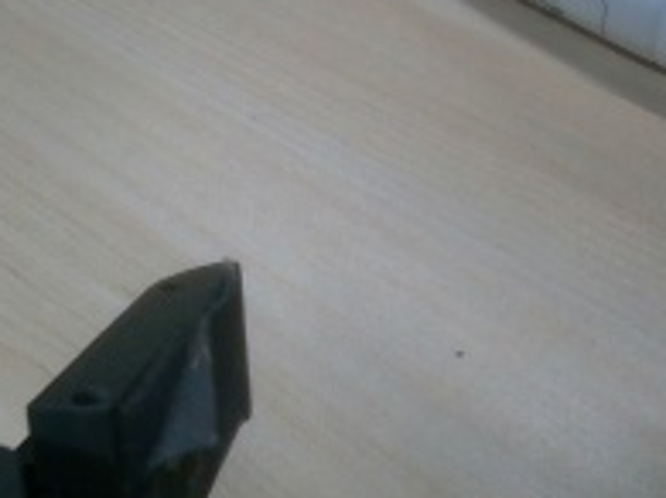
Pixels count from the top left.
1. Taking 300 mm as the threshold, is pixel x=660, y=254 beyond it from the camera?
No
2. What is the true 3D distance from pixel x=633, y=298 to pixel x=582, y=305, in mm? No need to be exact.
10
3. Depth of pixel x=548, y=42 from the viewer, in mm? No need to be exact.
171
